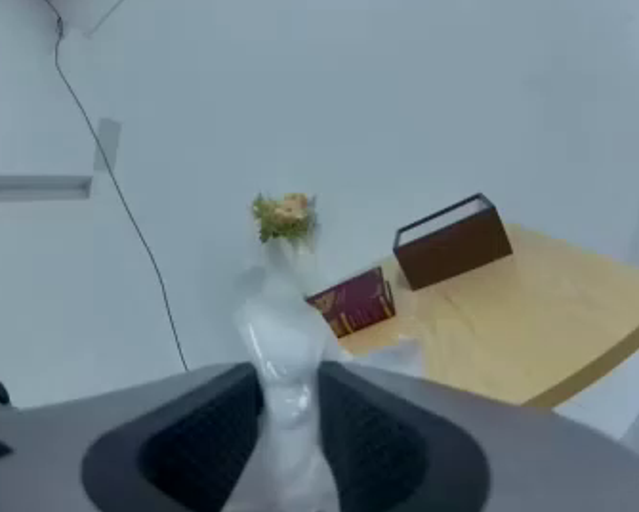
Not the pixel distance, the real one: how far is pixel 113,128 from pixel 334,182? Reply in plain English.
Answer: 84.2 centimetres or so.
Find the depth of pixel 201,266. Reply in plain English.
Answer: Somewhere near 92.9 centimetres.
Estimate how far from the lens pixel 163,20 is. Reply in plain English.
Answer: Maybe 75.7 centimetres.
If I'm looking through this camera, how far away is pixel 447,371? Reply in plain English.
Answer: That's 34.4 centimetres.
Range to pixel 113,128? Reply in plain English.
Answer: Around 83.6 centimetres.
